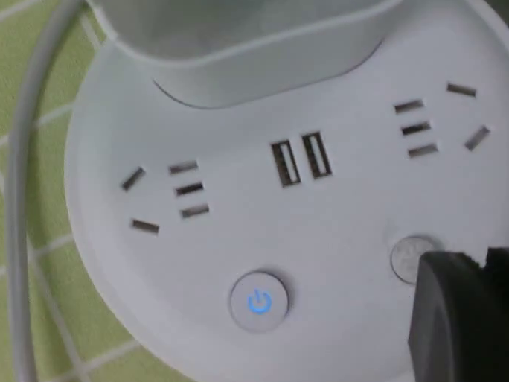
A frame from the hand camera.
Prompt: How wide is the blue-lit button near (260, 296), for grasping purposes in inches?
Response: about 0.6 in

